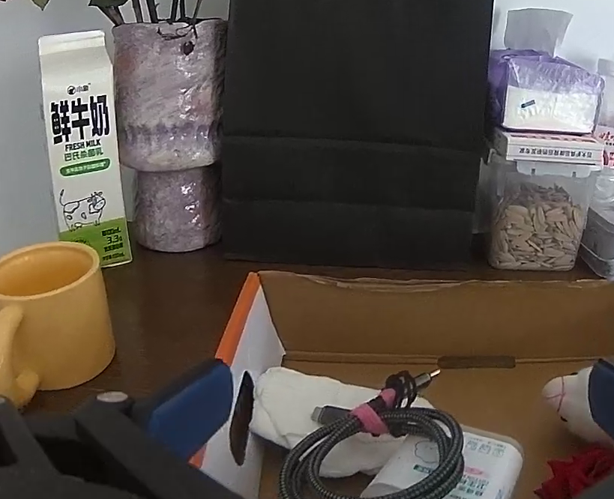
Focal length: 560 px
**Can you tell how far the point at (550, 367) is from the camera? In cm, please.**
Approximately 38.8 centimetres.

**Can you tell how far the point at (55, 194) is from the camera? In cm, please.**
Approximately 50.6 centimetres.

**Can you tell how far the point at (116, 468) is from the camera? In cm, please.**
Approximately 8.0 centimetres.

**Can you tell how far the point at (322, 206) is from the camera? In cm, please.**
Approximately 55.5 centimetres.

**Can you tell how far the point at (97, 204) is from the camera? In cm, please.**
Approximately 53.2 centimetres.

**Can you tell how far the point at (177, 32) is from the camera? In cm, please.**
Approximately 49.4 centimetres.

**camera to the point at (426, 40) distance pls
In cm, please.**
Approximately 48.4 centimetres.

